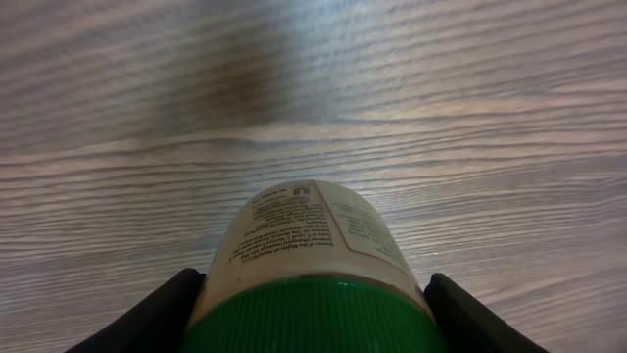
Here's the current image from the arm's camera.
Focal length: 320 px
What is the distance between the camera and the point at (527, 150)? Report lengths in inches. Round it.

9 in

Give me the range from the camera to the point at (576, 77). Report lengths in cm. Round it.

21 cm

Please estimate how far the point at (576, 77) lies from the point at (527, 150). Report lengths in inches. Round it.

2 in

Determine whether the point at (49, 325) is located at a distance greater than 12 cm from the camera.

yes

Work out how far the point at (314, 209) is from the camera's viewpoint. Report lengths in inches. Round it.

4 in

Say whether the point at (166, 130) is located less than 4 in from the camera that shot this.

no

